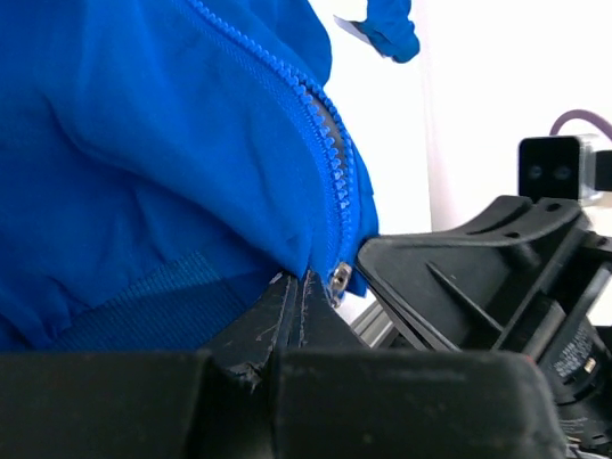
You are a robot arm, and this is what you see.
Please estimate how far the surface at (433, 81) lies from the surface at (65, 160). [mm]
~681mm
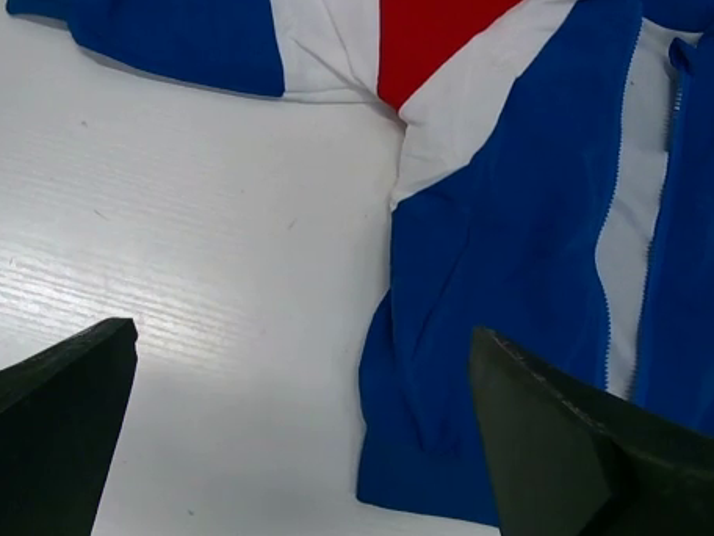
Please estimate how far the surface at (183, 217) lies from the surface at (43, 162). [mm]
~88mm
